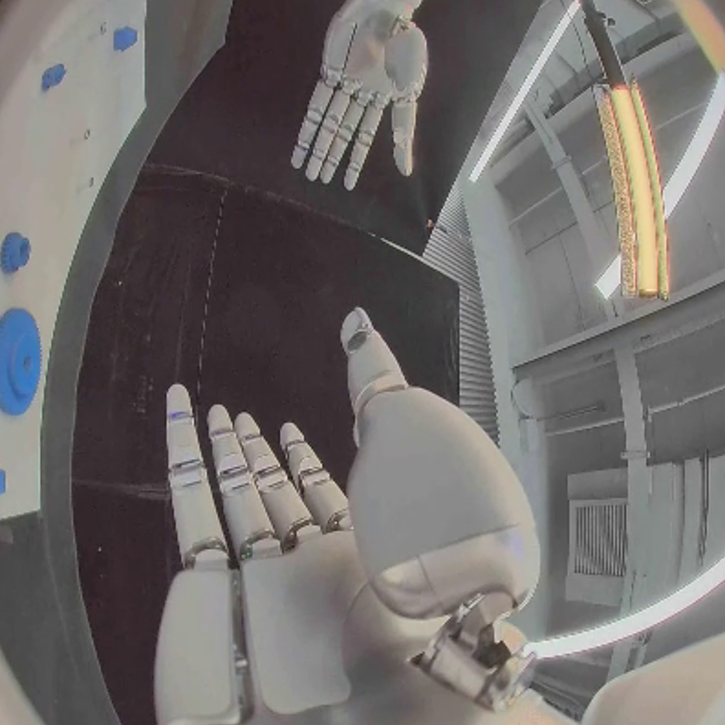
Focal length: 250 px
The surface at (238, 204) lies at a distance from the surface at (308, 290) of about 35.8 centimetres.
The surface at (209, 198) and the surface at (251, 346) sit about 46.1 centimetres from each other.
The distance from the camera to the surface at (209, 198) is 69.6 centimetres.
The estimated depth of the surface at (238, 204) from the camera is 73.7 centimetres.
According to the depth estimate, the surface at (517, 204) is 232.3 centimetres from the camera.
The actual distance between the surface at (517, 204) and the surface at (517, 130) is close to 68.3 centimetres.
